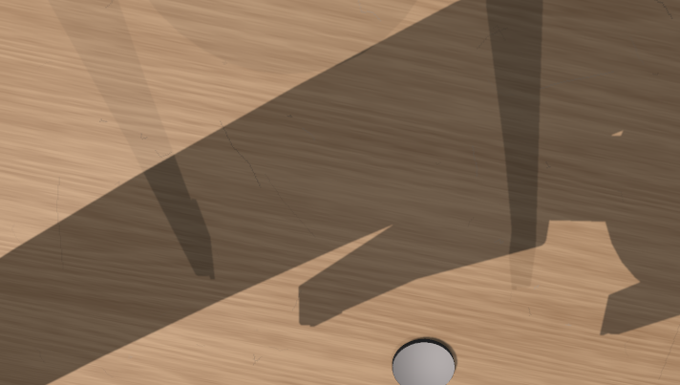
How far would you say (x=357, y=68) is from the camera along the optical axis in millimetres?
149

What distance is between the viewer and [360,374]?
18.9 cm

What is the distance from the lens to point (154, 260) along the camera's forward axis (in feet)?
0.577

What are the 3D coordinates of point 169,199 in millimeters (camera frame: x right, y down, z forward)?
(-55, 2, 167)

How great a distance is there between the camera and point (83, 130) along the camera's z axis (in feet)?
0.525

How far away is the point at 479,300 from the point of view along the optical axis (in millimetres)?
175

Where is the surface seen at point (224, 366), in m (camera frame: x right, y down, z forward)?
(-0.042, 0.064, 0.191)

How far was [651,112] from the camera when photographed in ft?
0.488

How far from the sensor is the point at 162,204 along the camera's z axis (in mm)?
168

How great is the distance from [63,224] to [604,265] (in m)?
0.180

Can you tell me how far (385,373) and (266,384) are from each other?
44mm

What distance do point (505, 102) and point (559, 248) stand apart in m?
0.053

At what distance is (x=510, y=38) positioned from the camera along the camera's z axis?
143mm

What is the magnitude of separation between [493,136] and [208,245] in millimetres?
99

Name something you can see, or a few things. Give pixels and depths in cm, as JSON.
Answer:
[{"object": "coin", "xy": [423, 365], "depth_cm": 18.4}]
